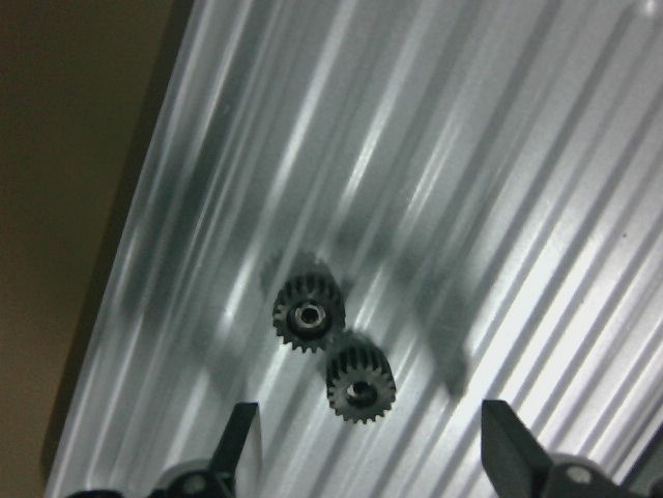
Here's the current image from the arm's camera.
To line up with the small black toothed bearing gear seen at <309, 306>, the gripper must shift left.
